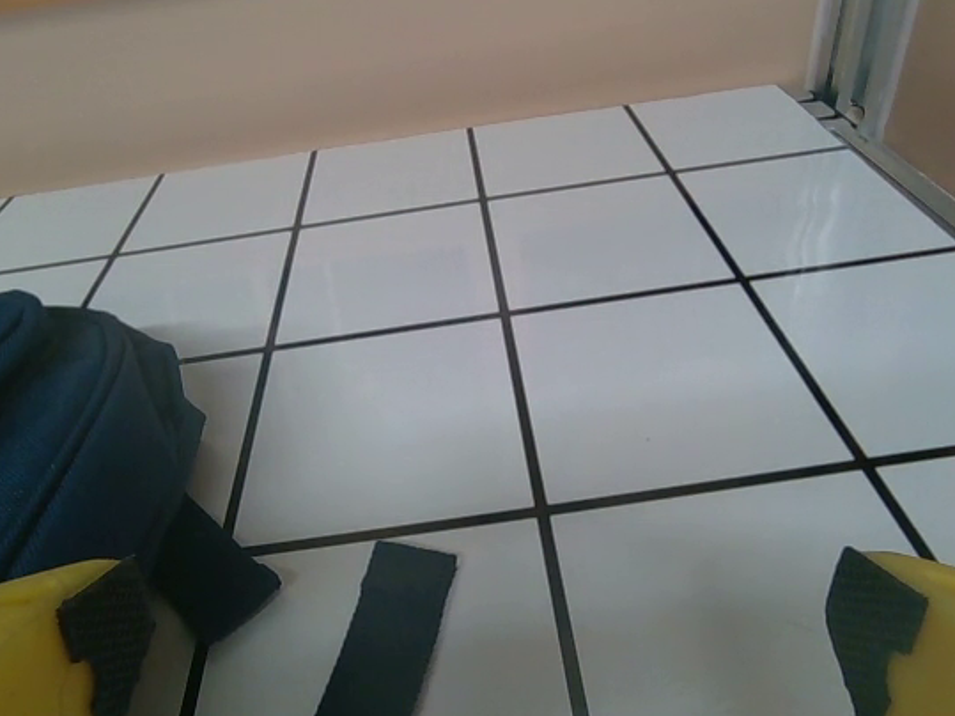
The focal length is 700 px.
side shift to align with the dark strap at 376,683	left: 27 mm
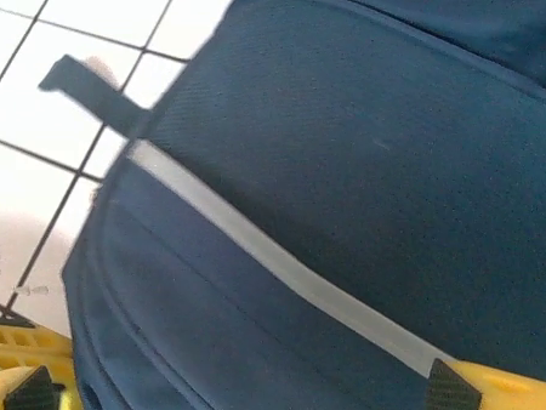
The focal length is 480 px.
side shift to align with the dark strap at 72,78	left: 116 mm
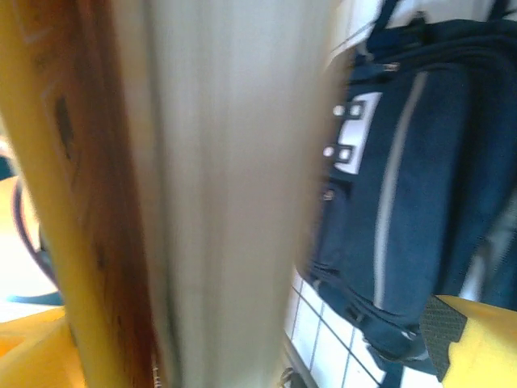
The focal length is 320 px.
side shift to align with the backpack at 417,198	right: 132 mm
